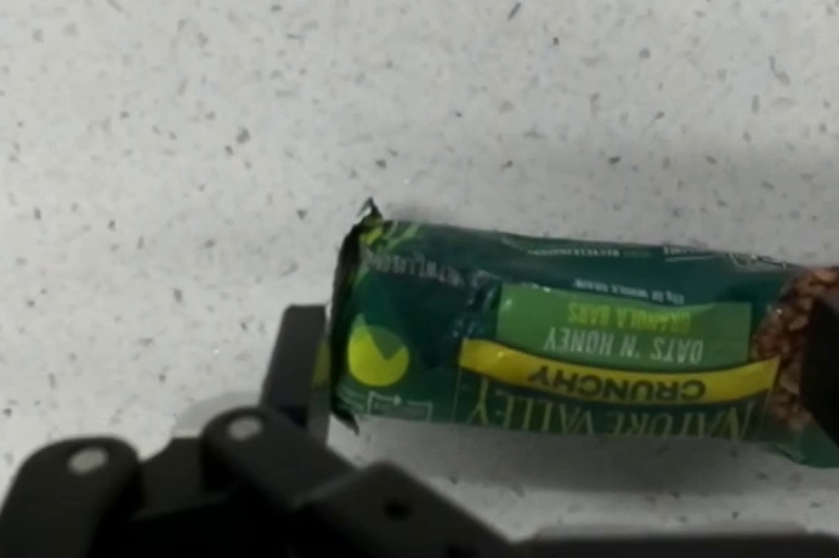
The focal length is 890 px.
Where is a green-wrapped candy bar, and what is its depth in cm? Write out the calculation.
Pixel: (555, 336)
Endpoints: (615, 433), (635, 245)
Span in pixels = sqrt((635 - 615)^2 + (433 - 245)^2) = 189 px
True span: about 4.1 cm
Distance = focal length * true span / span in pixels = 890 * 4.1 / 189 = 19.3 cm
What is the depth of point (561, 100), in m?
0.19
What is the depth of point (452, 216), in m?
0.20
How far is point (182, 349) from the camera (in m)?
0.21
